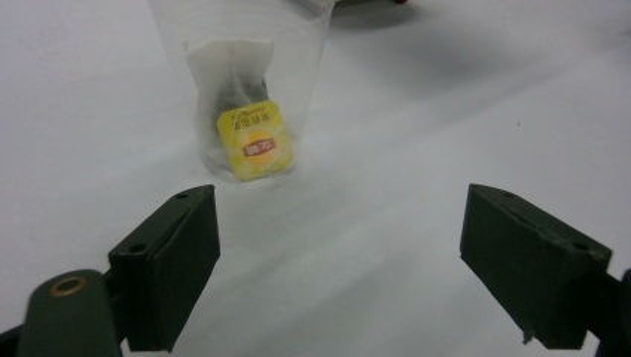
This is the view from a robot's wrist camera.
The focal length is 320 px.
The breadth of the yellow tag is about 2.8 cm.
From the lens, the yellow tag is about 14.5 cm away.
